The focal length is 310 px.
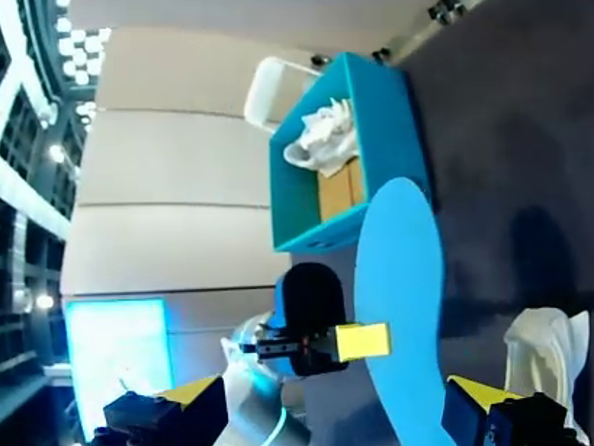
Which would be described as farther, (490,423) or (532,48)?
(532,48)

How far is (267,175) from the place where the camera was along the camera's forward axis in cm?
249.8

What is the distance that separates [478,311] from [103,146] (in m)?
2.49

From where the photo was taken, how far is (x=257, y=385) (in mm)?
377

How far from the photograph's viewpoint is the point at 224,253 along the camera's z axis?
204.6 centimetres

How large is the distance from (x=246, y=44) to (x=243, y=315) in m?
1.75

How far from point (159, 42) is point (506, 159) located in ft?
6.57

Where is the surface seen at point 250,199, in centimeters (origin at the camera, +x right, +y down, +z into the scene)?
(-36.4, -18.6, 238.1)

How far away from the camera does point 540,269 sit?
0.946ft

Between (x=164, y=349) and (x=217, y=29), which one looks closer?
(x=217, y=29)

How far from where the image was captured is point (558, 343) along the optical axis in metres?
0.19

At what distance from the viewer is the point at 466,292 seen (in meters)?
0.39

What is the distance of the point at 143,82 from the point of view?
6.156 ft

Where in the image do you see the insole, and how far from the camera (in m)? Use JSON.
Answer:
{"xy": [410, 336], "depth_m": 0.172}

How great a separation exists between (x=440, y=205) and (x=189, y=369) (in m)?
1.78

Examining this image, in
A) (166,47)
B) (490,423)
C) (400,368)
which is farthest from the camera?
(166,47)

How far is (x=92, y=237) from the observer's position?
1721 mm

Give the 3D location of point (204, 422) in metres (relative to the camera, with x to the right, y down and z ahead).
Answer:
(-0.034, 0.064, 0.083)
